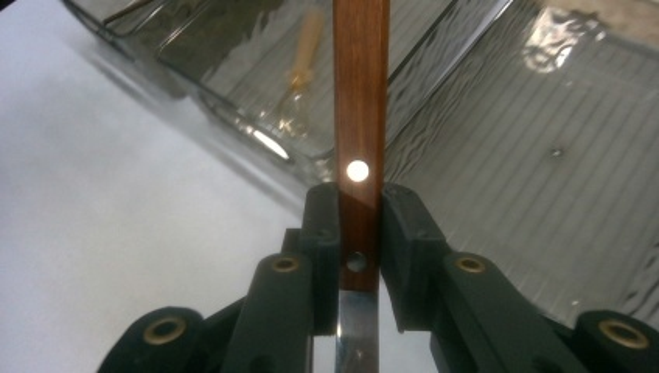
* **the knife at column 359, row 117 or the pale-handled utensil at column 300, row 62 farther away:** pale-handled utensil
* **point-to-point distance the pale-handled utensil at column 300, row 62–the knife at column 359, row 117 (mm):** 242
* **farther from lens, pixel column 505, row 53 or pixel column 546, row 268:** pixel column 505, row 53
